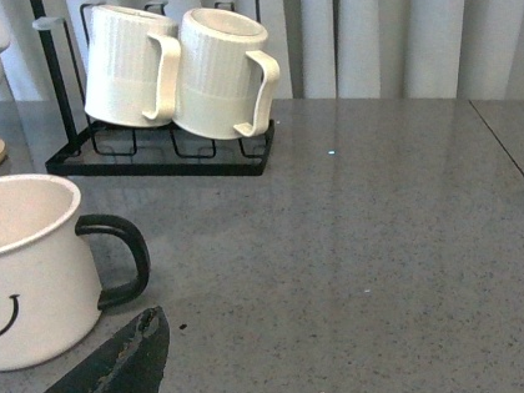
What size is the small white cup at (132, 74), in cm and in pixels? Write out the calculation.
Actual span ≈ 10.2 cm
Edge pixels: (129, 126), (137, 10)
Span in pixels = √((137 − 129)² + (126 − 10)²) = 116 px
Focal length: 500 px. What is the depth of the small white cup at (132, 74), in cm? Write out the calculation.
Distance = focal length × actual span / span in pixels = 500 × 10.2 / 116 = 44.0 cm
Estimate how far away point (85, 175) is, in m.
0.514
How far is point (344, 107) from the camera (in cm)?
68.4
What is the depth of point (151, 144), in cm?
57.3
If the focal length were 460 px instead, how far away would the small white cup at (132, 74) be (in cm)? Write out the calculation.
Distance = focal length × actual span / span in pixels = 460 × 10.2 / 116 = 40.4 cm
